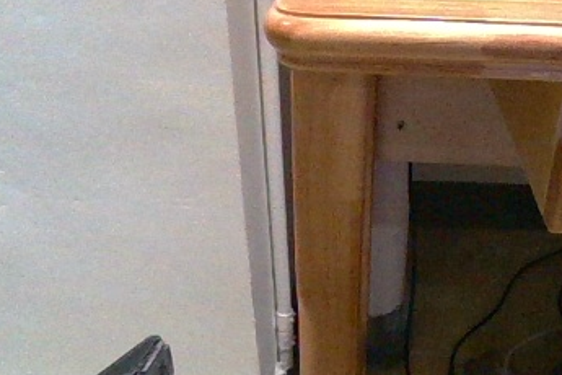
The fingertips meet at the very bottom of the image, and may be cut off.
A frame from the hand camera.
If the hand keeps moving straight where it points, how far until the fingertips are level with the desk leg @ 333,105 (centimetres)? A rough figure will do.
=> Roughly 23 cm ahead of the tips.
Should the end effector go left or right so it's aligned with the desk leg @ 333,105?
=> Easy: left.
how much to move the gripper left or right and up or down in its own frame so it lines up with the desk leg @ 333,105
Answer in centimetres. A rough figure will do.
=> It's 3 cm to the left and 4 cm down.
